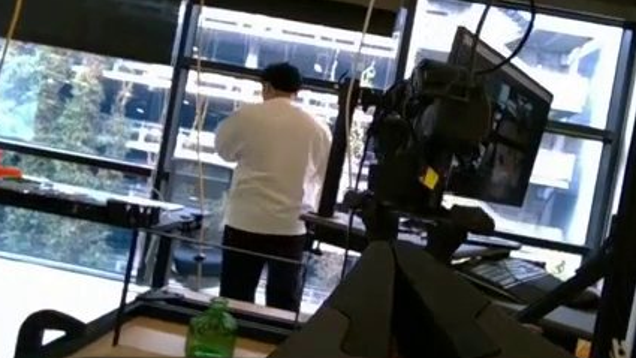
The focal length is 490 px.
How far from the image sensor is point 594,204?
10.862 ft

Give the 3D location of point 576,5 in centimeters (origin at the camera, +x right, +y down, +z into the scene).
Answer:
(171.8, -115.1, 309.9)

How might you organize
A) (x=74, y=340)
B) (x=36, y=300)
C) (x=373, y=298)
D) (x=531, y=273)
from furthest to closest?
(x=36, y=300) > (x=531, y=273) > (x=74, y=340) > (x=373, y=298)

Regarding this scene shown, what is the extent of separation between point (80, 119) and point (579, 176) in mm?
3478

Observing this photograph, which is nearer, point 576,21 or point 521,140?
point 521,140

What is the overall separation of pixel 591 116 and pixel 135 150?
123.78 inches

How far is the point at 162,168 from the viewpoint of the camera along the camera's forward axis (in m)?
3.324

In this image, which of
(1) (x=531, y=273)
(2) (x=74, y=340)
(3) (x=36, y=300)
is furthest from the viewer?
(3) (x=36, y=300)

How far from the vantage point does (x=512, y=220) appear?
3359 mm

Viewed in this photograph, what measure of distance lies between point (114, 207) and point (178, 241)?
55.9 cm

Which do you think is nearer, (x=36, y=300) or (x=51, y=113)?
(x=36, y=300)

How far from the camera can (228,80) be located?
129.56 inches

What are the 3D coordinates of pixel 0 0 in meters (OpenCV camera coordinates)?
(-2.128, -1.197, 3.331)

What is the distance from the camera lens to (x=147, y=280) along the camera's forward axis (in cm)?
243.6

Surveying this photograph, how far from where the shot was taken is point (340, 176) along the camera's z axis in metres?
1.517

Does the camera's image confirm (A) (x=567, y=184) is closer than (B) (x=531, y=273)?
No

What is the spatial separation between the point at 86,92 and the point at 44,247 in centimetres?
109.5

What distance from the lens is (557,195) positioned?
3329mm

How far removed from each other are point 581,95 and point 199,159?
2656mm

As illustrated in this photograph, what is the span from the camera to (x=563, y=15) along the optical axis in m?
3.214

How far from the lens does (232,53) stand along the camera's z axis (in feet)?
10.767

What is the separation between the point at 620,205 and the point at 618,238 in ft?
0.156

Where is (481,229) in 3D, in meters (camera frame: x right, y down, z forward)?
(0.178, 0.056, 0.520)
